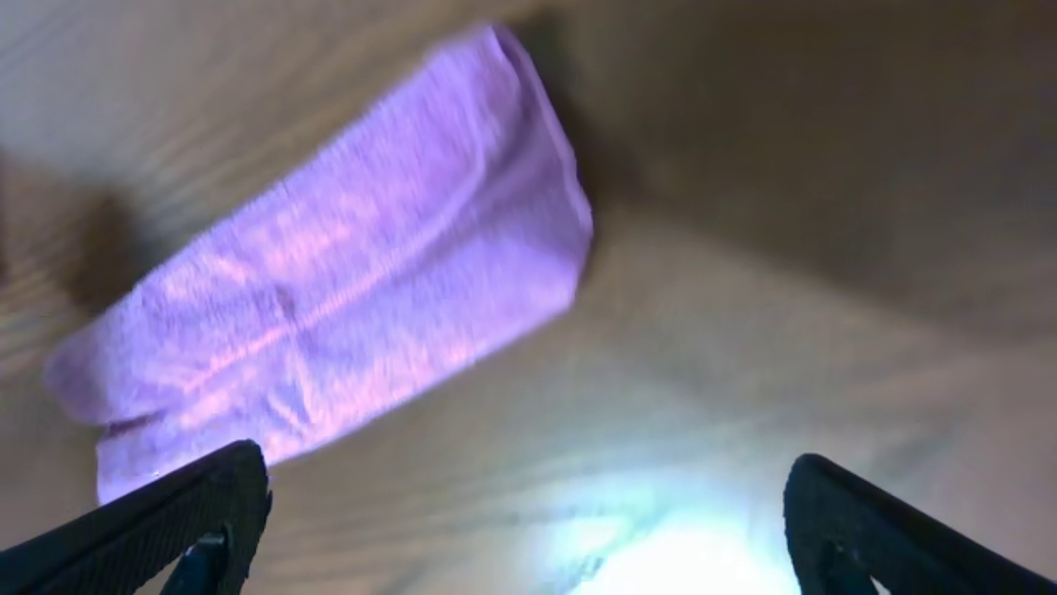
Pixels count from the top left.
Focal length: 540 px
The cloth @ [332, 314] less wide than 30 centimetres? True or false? true
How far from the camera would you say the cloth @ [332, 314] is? 22.3 centimetres
